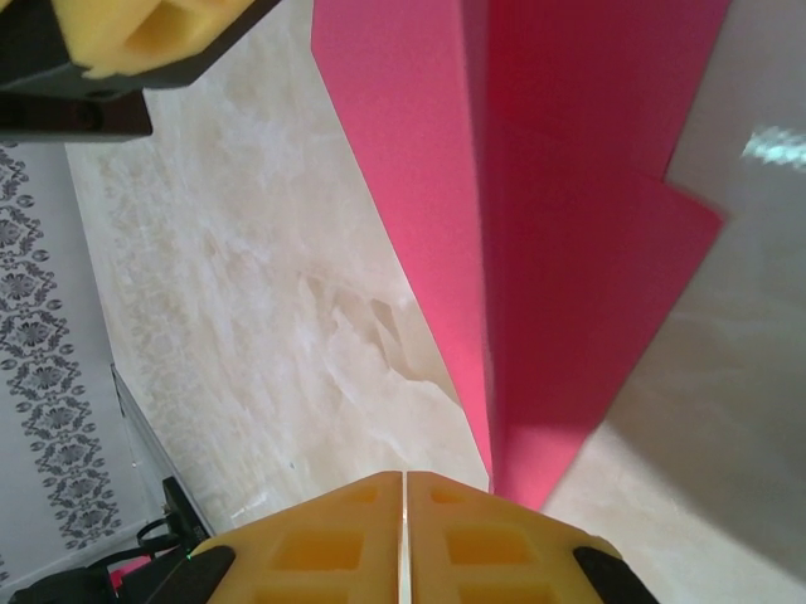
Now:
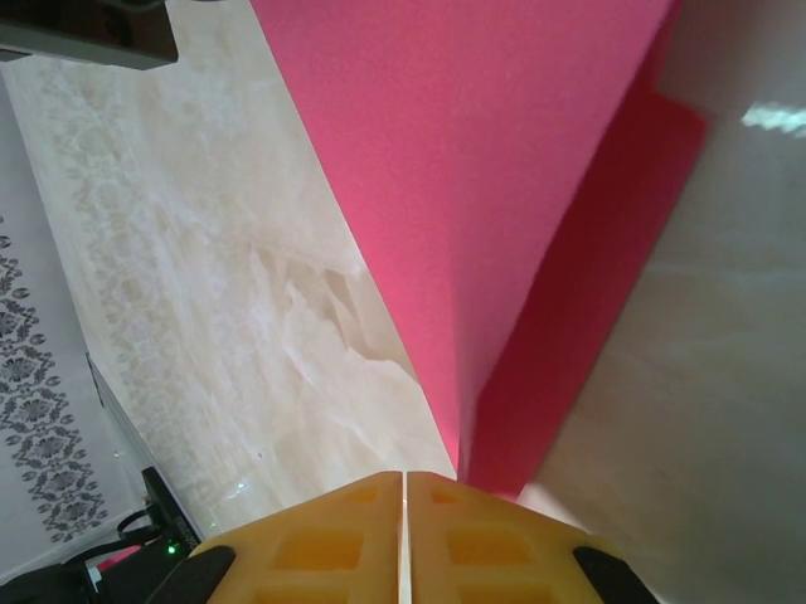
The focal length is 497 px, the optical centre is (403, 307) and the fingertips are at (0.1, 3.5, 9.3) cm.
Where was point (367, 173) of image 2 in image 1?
[419, 222]
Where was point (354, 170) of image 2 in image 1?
[407, 219]
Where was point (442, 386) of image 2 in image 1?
[480, 406]
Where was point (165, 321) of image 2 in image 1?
[202, 337]
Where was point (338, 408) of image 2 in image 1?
[375, 423]
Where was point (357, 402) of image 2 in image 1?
[394, 417]
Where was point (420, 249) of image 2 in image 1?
[465, 289]
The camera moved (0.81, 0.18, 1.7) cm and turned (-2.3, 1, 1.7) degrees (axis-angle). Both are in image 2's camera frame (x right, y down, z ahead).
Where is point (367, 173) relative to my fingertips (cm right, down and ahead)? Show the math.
Same point in image 1: (419, 222)
Lens distortion: small
Without the rotation = (419, 222) rotated by (2.3, -1, -1.7) degrees = (408, 201)
Parallax in x = 408 - 367 = 41 px
Pixels from centre = 408 - 403 = 5 px
Depth = (focal length × move right - pixels from centre × move ahead) / parallax = (497 × 0.81 - 5 × 1.7) / 41 = (402.57 - 8.5) / 41 = 394.07 / 41 = 9.6 cm
Right of the camera = (x - centre x) × depth / focal length = (367 - 403) × 9.6 / 497 = -0.7 cm
Down from the camera = (y - centre y) × depth / focal length = (173 - 307) × 9.6 / 497 = -2.6 cm
From the fingertips = (right, down, depth) - fingertips = (-0.7, -2.6, 9.6) - (0.1, 3.5, 9.3) = (-0.8, -6.1, 0.3) cm
Between the fingers? no
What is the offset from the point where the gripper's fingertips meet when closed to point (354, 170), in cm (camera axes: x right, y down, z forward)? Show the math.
Same point in image 1: (407, 219)
Lens distortion: small
Without the rotation = (407, 219) rotated by (2.3, -1, -1.7) degrees = (395, 198)
Parallax in x = 395 - 354 = 41 px
Pixels from centre = 395 - 403 = -8 px
Depth = (focal length × move right - pixels from centre × move ahead) / parallax = (497 × 0.81 - (-8) × 1.7) / 41 = (402.57 - (-13.6)) / 41 = 416.17 / 41 = 10.2 cm
Right of the camera = (x - centre x) × depth / focal length = (354 - 403) × 10.2 / 497 = -1.0 cm
Down from the camera = (y - centre y) × depth / focal length = (170 - 307) × 10.2 / 497 = -2.8 cm
From the fingertips = (right, down, depth) - fingertips = (-1.0, -2.8, 10.2) - (0.1, 3.5, 9.3) = (-1.1, -6.3, 0.9) cm
Between the fingers? no
